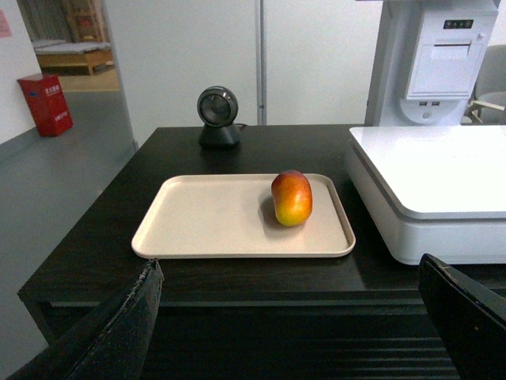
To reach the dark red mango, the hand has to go right.
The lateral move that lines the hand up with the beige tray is 78mm left.
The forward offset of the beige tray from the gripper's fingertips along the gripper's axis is 320mm.
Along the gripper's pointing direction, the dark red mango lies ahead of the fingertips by 306mm.
